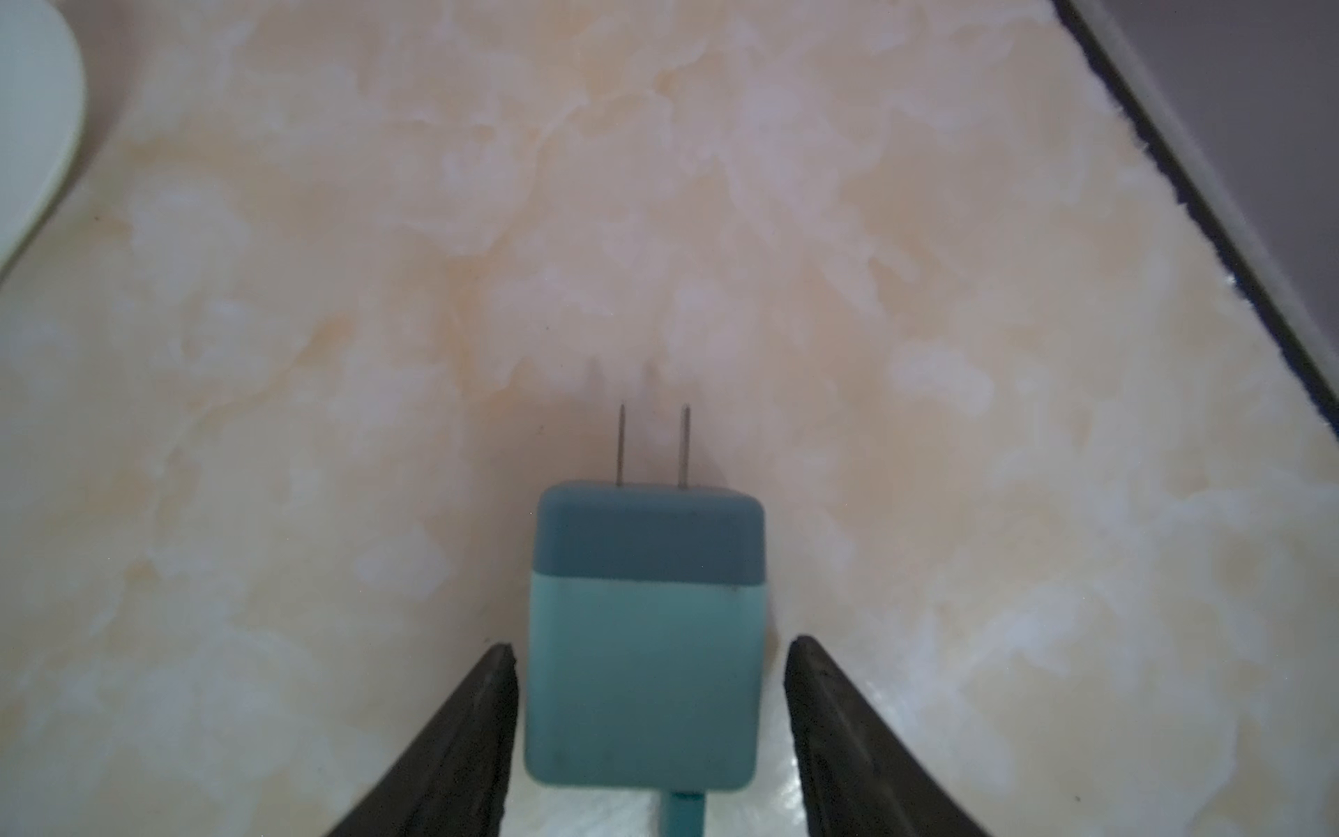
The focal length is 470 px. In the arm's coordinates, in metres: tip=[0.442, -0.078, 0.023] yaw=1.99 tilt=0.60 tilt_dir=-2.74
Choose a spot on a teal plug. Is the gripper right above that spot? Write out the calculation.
Teal plug: pixel (648, 582)
Going straight down, the gripper lands at: (644, 665)
Error right in the image ~ 0.001 m
Error up in the image ~ 0.019 m
Image right, in the arm's axes = (cos(yaw), sin(yaw)) = (cos(1.99), sin(1.99)) = (-0.407, 0.913)
Image up, in the arm's axes = (-sin(yaw), cos(yaw)) = (-0.913, -0.407)
Move = error right * image right + error up * image up = 0.001 * (-0.407, 0.913) + 0.019 * (-0.913, -0.407) = (-0.018, -0.007) m
New position = tip + move = (0.442, -0.078) + (-0.018, -0.007) = (0.424, -0.085) m
Length of the move = sqrt((-0.018)**2 + (-0.007)**2) = 0.019 m
Lined up (within 0.02 m)? 0.019 < 0.02, so yes
